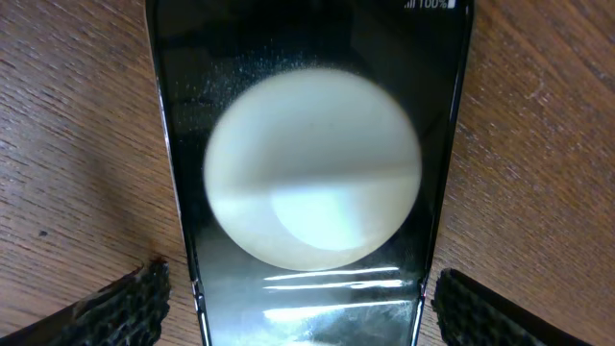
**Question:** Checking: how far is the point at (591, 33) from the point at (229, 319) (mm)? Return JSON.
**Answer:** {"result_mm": 134}

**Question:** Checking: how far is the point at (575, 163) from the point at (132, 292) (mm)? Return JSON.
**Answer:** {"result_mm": 132}

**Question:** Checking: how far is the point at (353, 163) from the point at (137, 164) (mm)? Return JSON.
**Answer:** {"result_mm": 59}

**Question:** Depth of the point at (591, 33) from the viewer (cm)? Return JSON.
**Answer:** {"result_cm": 8.3}

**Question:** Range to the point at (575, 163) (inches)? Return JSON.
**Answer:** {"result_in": 3.8}

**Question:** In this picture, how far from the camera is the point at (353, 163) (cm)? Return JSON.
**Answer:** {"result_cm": 8.2}

